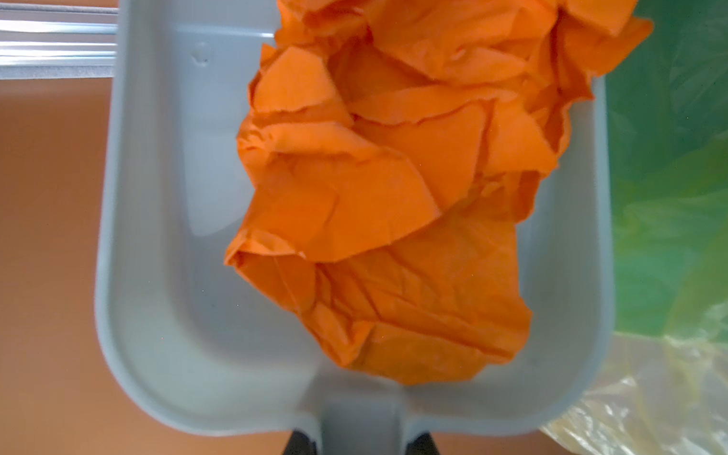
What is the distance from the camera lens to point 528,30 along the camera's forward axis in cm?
7.8

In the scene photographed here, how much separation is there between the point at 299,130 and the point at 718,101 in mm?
318

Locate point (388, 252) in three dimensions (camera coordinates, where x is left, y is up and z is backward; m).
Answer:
(-0.005, -0.005, -0.074)

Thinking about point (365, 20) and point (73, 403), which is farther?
point (73, 403)

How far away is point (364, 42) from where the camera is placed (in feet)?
0.266

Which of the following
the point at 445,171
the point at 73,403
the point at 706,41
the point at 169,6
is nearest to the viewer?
the point at 445,171

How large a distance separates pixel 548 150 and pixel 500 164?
0.44 inches

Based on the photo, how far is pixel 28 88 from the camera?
12.12 inches

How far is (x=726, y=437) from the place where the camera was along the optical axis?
7.9 centimetres

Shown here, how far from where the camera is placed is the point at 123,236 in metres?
0.082

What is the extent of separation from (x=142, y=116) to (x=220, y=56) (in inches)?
1.12

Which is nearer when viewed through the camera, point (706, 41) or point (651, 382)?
point (651, 382)

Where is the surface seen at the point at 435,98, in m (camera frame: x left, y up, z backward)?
(-0.017, 0.029, -0.076)

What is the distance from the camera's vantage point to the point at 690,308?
0.085 meters

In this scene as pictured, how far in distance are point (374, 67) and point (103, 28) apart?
0.377m

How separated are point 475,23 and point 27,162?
41.0 cm

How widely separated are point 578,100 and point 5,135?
17.64 inches

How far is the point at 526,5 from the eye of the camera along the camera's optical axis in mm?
78

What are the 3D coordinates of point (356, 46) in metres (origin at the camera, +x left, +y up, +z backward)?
(0.002, 0.043, -0.081)

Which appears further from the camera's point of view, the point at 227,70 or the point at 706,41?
the point at 706,41

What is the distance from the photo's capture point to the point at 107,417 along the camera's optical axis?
0.948 ft

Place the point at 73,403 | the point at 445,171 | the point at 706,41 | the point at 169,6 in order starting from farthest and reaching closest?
the point at 73,403, the point at 706,41, the point at 169,6, the point at 445,171

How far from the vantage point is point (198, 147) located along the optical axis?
98 millimetres
